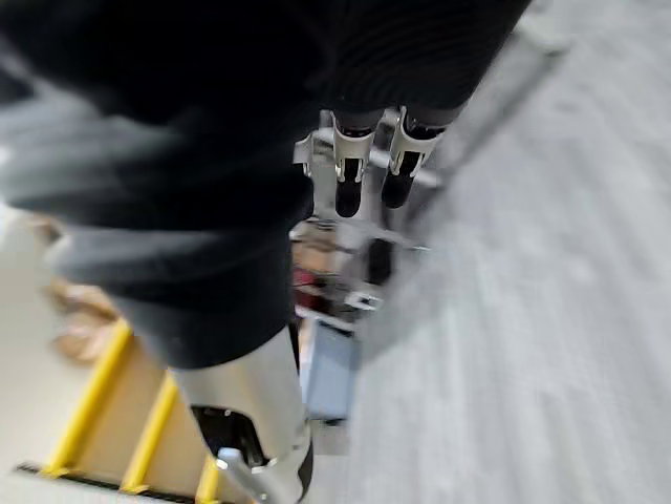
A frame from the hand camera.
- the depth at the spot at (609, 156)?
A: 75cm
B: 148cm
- A
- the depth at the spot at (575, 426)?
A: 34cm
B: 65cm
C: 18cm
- B
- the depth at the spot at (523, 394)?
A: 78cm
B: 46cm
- A
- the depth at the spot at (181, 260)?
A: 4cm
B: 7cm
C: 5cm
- C
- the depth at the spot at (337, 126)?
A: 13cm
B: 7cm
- A
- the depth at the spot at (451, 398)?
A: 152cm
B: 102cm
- B
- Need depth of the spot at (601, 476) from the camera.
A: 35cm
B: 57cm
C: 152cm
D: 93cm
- B
